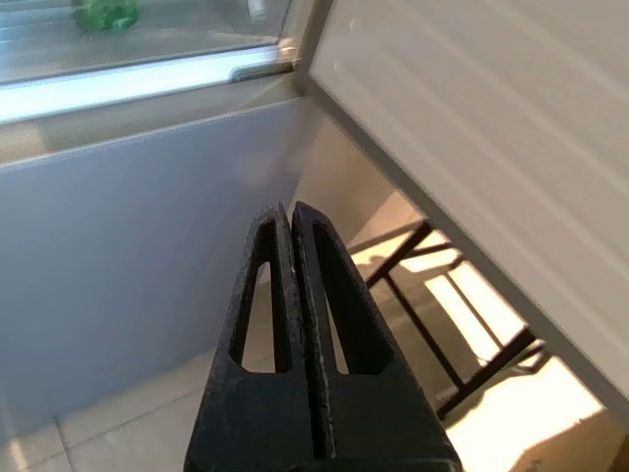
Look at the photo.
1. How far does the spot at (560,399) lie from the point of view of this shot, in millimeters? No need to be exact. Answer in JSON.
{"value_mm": 1611}
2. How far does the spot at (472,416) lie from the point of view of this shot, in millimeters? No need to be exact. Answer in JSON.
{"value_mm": 1447}
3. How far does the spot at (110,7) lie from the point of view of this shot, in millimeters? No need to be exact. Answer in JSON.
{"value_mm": 534}
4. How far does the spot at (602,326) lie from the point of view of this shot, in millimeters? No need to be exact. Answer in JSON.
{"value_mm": 502}
